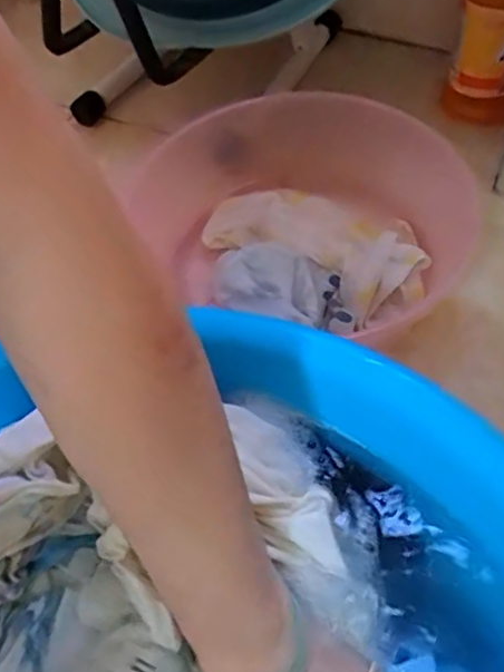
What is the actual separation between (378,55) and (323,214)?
336 millimetres

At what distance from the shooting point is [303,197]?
2.041ft

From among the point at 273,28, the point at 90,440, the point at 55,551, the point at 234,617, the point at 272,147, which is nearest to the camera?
the point at 90,440

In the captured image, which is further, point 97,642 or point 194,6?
point 194,6

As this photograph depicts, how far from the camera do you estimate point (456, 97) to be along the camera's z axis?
71.7 centimetres

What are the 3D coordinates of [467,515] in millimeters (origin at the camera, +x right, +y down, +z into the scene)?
(113, 93, 339)

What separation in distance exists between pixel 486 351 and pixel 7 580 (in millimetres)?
400

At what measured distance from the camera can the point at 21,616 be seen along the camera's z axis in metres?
0.343

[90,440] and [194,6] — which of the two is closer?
[90,440]

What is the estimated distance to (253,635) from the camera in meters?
0.324

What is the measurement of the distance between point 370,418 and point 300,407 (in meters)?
0.043

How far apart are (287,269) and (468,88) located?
32.1 cm

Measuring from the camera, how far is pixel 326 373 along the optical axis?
37.1cm

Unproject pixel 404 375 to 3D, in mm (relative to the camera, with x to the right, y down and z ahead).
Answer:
(84, 21, 352)

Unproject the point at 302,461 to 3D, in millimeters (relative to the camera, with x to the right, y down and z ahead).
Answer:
(30, 71, 375)

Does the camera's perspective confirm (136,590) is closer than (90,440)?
No

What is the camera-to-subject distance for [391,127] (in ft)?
1.886

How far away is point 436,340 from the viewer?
0.560 meters

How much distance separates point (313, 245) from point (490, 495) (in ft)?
0.994

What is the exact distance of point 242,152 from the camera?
0.712 meters

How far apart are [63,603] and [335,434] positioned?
6.68 inches

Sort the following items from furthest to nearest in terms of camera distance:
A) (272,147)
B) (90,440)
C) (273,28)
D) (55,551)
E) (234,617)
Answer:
(272,147) > (273,28) > (55,551) > (234,617) > (90,440)

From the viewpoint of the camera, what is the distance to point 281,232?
60.8 cm
